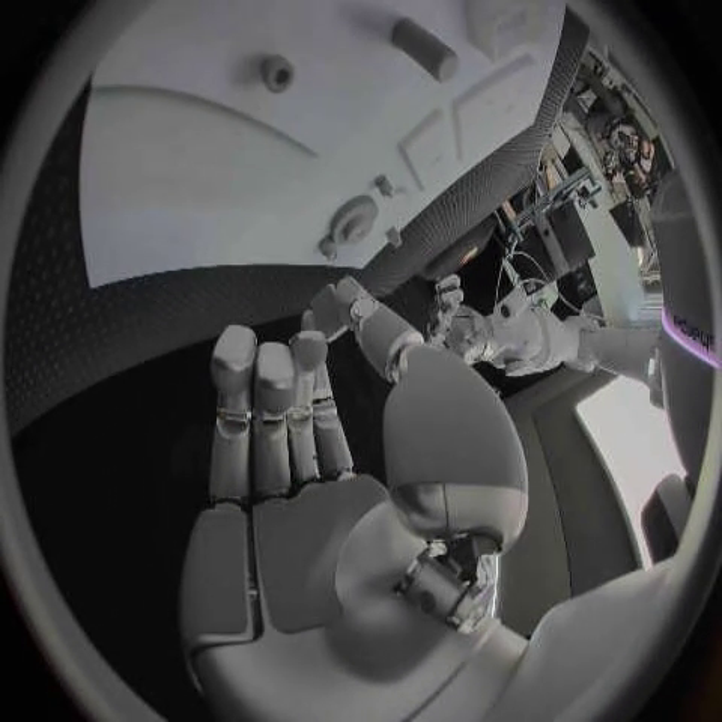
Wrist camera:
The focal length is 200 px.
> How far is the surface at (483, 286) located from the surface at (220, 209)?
293.1 cm.
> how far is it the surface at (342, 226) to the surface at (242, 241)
10.5 cm.
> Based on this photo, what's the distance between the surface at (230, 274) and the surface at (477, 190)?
47.5 cm.
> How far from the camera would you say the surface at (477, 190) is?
33.0 cm.
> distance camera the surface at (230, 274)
17.8 cm.
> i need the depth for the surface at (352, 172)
15.5 cm.
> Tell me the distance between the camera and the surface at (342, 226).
20.4 cm.
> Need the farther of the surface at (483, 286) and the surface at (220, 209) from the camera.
The surface at (483, 286).
